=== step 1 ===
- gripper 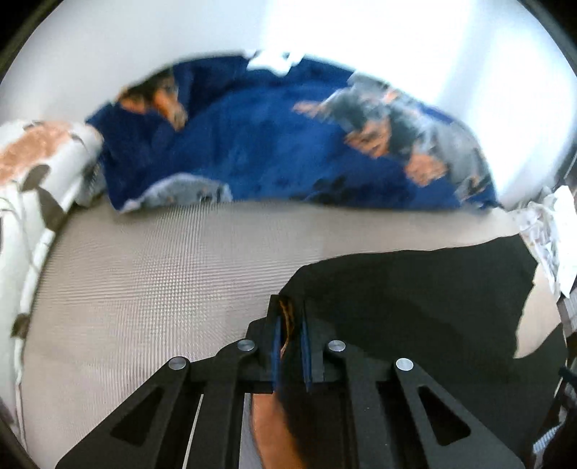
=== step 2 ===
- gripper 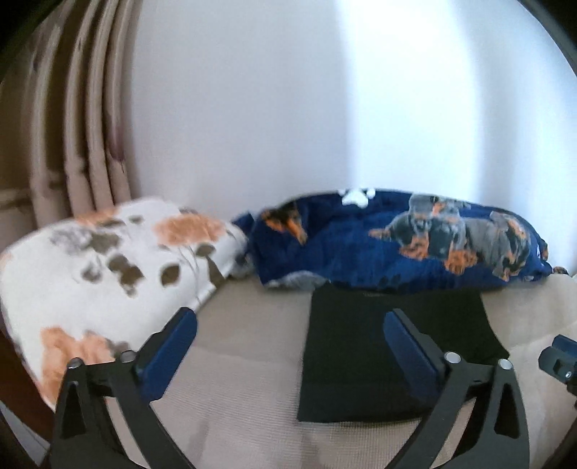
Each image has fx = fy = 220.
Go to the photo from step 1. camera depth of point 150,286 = 0.163 metres
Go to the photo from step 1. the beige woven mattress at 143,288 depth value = 0.160 metres
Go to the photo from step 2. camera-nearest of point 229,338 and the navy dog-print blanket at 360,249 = point 229,338
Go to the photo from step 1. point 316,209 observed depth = 0.263 metres
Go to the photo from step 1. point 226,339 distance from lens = 0.151 metres
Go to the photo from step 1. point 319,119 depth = 0.212 metres
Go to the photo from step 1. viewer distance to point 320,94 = 0.230 metres
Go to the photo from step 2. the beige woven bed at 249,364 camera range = 0.274 metres
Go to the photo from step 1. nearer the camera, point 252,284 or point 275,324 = point 275,324
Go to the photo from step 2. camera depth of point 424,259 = 0.360 metres
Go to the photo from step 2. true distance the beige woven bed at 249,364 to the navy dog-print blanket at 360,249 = 0.271 metres
